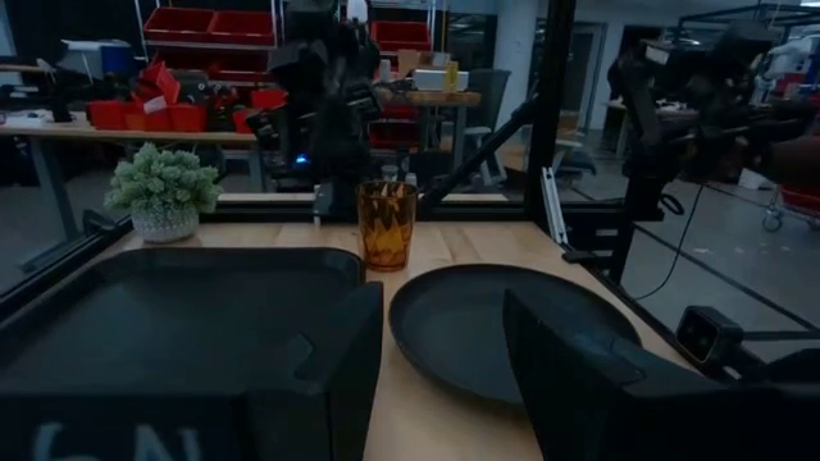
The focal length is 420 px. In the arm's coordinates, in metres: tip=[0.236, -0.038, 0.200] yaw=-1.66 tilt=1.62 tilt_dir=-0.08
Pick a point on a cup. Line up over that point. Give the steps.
Cup: pixel (386, 197)
Going straight down, the gripper lands: below the picture
Error right in the picture ≈ -0.046 m
Error up in the picture ≈ 0.435 m
Picture right, in the arm's axes = (cos(yaw), sin(yaw)) = (cos(-1.66), sin(-1.66)) = (-0.089, -0.996)
Picture up, in the arm's axes = (-sin(yaw), cos(yaw)) = (0.996, -0.089)
Move = error right · picture right + error up · picture up = -0.046 · (-0.089, -0.996) + 0.435 · (0.996, -0.089) = (0.437, 0.007) m
Target = tip + move = (0.236, -0.038) + (0.437, 0.007) = (0.673, -0.031) m
Distance to move = √(0.437² + 0.007²) = 0.437 m
Lined up before the move (within 0.02 m)? 0.437 ≥ 0.02, so no
